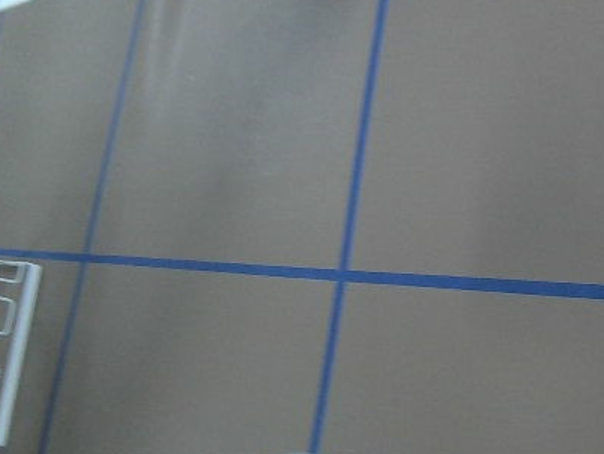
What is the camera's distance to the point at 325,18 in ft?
2.283

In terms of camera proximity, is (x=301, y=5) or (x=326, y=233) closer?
(x=326, y=233)

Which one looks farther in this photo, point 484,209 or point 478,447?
point 484,209

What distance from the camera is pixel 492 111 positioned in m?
0.539

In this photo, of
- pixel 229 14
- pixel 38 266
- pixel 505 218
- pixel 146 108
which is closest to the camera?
pixel 505 218

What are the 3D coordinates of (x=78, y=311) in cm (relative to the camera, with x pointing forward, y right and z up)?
(84.5, -26.3, -10.1)

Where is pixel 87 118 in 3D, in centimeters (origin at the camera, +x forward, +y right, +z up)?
(94.9, -27.9, 14.2)

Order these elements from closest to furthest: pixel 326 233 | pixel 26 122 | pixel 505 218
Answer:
1. pixel 505 218
2. pixel 326 233
3. pixel 26 122

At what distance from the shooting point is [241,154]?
72.6cm

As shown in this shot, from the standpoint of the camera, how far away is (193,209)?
2.474 feet

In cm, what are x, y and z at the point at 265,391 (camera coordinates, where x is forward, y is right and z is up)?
(61.6, -3.3, -14.7)

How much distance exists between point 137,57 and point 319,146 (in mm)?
363

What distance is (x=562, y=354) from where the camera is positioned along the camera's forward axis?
1.472 ft

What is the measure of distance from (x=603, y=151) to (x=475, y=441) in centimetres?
22.2

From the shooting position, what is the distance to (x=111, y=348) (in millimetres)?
784

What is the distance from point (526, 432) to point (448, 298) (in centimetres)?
11.5

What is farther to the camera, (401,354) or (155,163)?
(155,163)

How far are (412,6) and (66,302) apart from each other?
1.763 ft

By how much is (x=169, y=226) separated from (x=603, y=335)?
0.486 m

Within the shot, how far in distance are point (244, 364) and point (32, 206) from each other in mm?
489

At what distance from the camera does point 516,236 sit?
1.625 feet

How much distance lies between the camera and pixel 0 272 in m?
0.996

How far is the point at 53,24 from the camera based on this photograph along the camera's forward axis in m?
1.084
